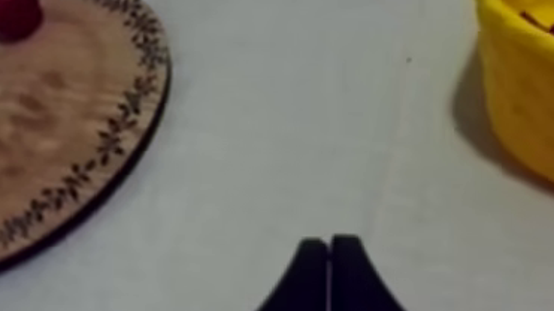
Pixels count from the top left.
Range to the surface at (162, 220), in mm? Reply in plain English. It's about 320 millimeters away.
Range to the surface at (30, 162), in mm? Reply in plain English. It's about 347 millimeters away.
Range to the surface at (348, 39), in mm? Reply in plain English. It's about 412 millimeters away.
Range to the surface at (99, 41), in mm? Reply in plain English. It's about 420 millimeters away.
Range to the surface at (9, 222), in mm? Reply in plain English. It's about 314 millimeters away.
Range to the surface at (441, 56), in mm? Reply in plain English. It's about 395 millimeters away.
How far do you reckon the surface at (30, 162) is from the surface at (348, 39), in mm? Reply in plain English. approx 236 millimeters
